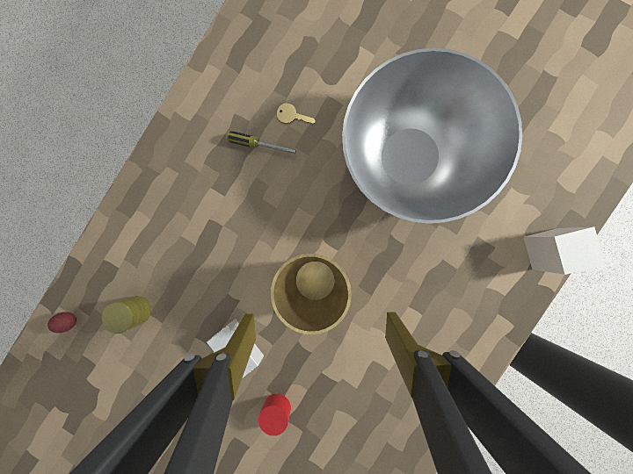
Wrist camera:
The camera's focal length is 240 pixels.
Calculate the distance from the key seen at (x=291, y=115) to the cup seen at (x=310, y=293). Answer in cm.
22.9 centimetres

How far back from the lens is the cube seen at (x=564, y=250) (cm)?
25.6 centimetres

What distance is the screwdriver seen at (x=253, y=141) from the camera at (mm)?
303 millimetres

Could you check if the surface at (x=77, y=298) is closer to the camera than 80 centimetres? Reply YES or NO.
YES

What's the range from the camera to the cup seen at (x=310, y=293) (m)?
0.308 metres

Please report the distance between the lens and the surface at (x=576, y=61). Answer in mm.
296 millimetres

